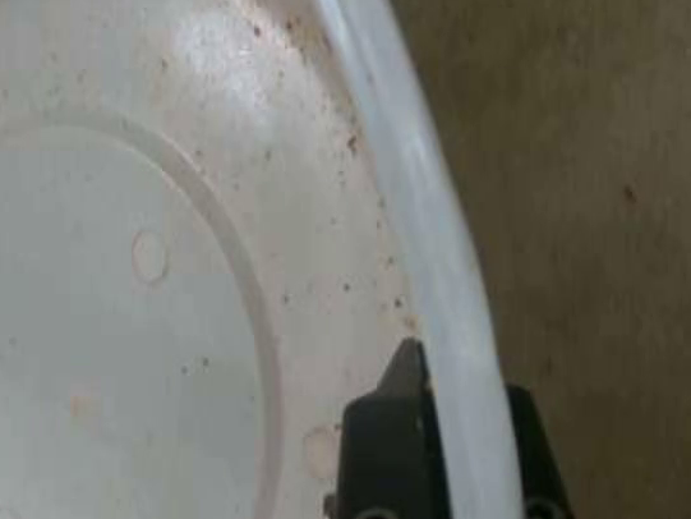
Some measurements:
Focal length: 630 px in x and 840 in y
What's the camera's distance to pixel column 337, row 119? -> About 16.4 centimetres
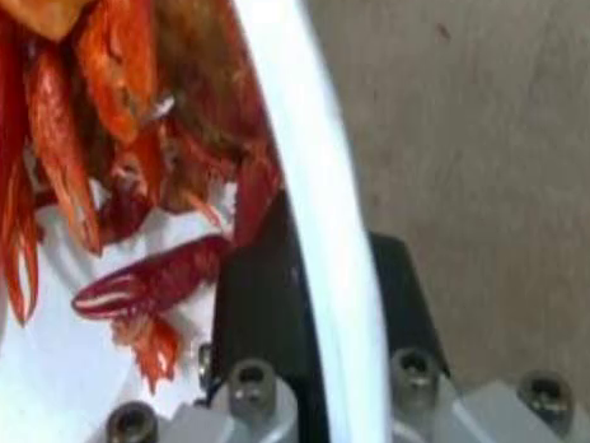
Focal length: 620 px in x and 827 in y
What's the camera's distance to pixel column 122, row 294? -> About 17.3 centimetres
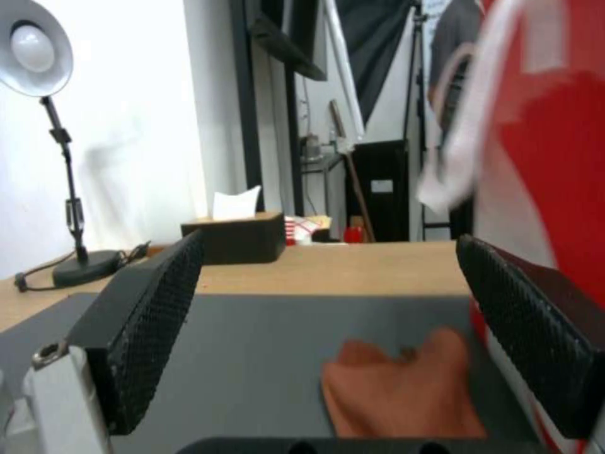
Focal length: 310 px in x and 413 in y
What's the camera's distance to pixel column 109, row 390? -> About 6.8 centimetres
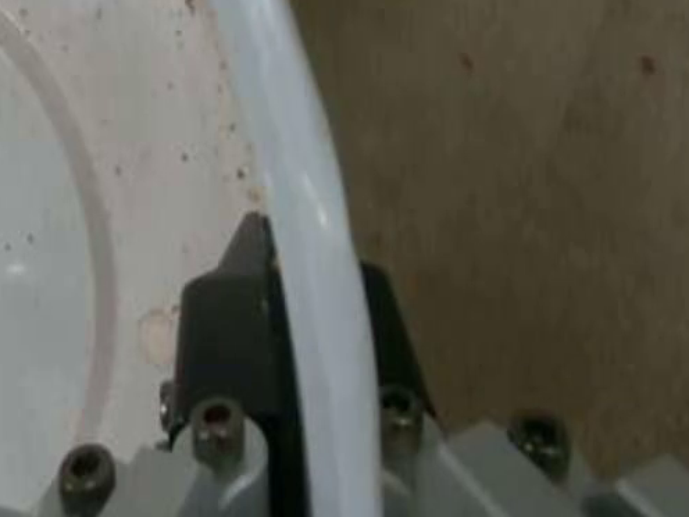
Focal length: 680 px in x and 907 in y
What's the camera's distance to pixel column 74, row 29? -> About 15.9 centimetres
